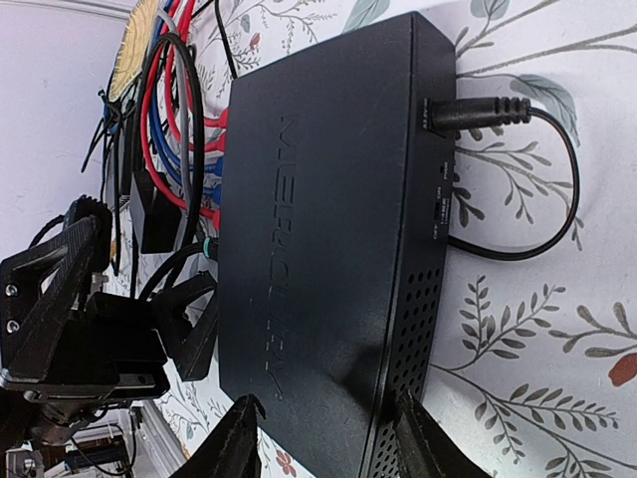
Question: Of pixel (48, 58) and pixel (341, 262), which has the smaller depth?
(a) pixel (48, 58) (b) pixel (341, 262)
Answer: (b)

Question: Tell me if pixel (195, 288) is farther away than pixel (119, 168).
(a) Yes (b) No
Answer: (b)

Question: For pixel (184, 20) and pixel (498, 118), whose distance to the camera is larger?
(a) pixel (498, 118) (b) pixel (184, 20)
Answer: (b)

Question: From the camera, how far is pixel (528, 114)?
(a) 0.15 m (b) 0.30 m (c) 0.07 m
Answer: (c)

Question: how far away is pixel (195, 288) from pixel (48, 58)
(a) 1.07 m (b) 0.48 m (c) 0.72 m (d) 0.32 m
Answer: (c)

